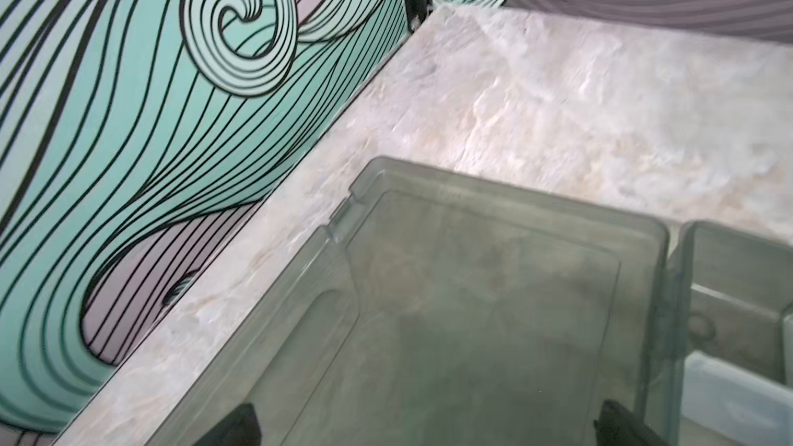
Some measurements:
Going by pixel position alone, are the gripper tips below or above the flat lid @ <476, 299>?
below
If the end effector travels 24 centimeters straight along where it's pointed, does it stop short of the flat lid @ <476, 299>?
no
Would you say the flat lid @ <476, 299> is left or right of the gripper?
right
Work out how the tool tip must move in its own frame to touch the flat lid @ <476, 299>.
right 3.1 centimeters / down 5.3 centimeters / forward 10.8 centimeters
